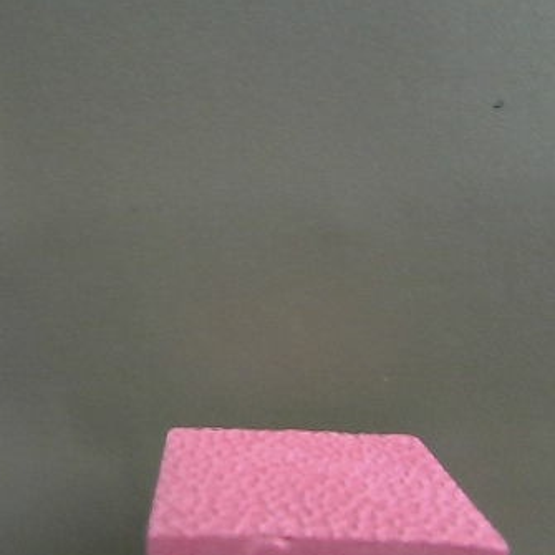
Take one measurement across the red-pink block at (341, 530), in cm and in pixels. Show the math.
Real span ≈ 6.0 cm
Edges: (148, 530), (494, 530)
Span in the image = 494 - 148 = 346 px
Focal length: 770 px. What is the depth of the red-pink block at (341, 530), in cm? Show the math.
Depth = focal length · real span / span in the image = 770 · 6.0 / 346 = 13.4 cm
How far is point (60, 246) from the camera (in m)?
0.20
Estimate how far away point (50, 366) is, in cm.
20.5
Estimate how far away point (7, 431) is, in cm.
20.5
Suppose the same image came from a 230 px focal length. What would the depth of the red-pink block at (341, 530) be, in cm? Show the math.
Depth = focal length · real span / span in the image = 230 · 6.0 / 346 = 4.0 cm
